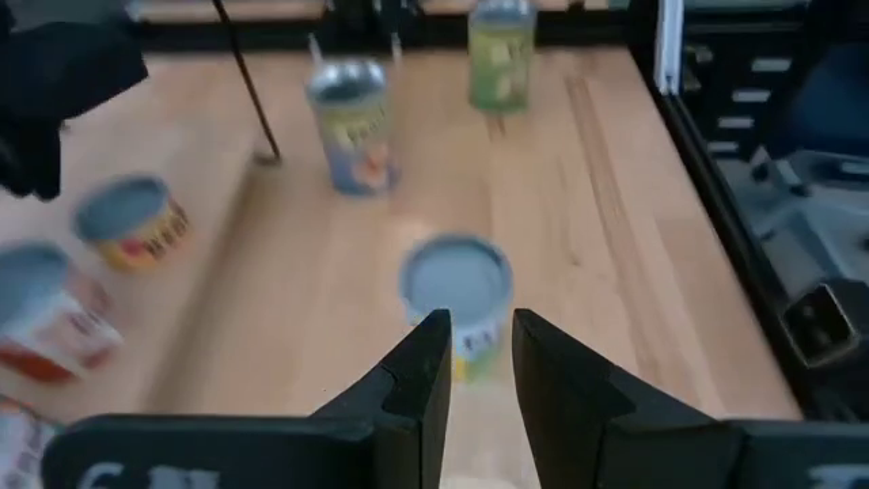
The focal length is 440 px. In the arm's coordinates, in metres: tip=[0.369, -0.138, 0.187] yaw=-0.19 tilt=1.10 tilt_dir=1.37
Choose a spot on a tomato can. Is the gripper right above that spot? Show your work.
Tomato can: at (59, 337)
Spot straight below the gripper: below the image
Gap right in the image ≈ -0.214 m
Gap up in the image ≈ 0.066 m
Image right, in the arm's axes = (cos(yaw), sin(yaw)) = (cos(-0.19), sin(-0.19)) = (0.982, -0.189)
Image up, in the arm's axes = (-sin(yaw), cos(yaw)) = (0.189, 0.982)
Move = gap right · image right + gap up · image up = -0.214 · (0.982, -0.189) + 0.066 · (0.189, 0.982) = (-0.198, 0.105) m
New position = tip + move = (0.369, -0.138) + (-0.198, 0.105) = (0.171, -0.033) m
Distance to move = √((-0.198)² + 0.105²) = 0.224 m
Lined up (within 0.02 m)? 0.224 ≥ 0.02, so no
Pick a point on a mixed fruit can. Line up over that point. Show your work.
Mixed fruit can: at (348, 97)
Spot straight below the gripper: below the image
Gap right in the image ≈ -0.084 m
Gap up in the image ≈ 0.280 m
Image right, in the arm's axes = (cos(yaw), sin(yaw)) = (cos(-0.19), sin(-0.19)) = (0.982, -0.189)
Image up, in the arm's axes = (-sin(yaw), cos(yaw)) = (0.189, 0.982)
Move = gap right · image right + gap up · image up = -0.084 · (0.982, -0.189) + 0.280 · (0.189, 0.982) = (-0.030, 0.291) m
New position = tip + move = (0.369, -0.138) + (-0.030, 0.291) = (0.339, 0.153) m
Distance to move = √((-0.030)² + 0.291²) = 0.293 m
Already lined up (within 0.02 m)? 0.293 ≥ 0.02, so no
